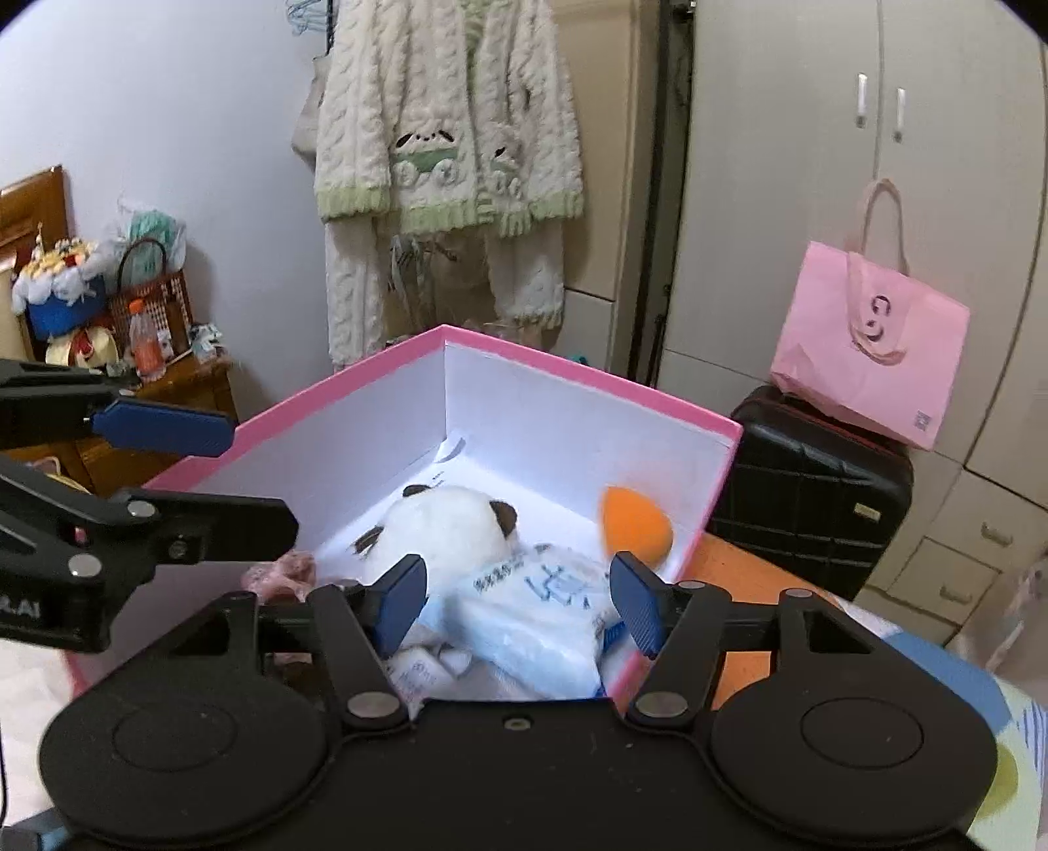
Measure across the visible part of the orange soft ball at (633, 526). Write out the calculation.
Real span ≈ 4.5 cm
Opposite edges: (600, 518), (672, 536)
Span in pixels = √((672 − 600)² + (536 − 518)²) = 74 px
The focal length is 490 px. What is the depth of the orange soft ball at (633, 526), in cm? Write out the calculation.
Depth = focal length × real span ÷ span in pixels = 490 × 4.5 ÷ 74 = 29.8 cm
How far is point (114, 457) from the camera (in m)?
0.749
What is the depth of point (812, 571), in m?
0.728
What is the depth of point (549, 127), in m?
0.831
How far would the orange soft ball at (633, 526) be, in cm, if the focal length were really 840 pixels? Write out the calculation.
Depth = focal length × real span ÷ span in pixels = 840 × 4.5 ÷ 74 = 51.1 cm
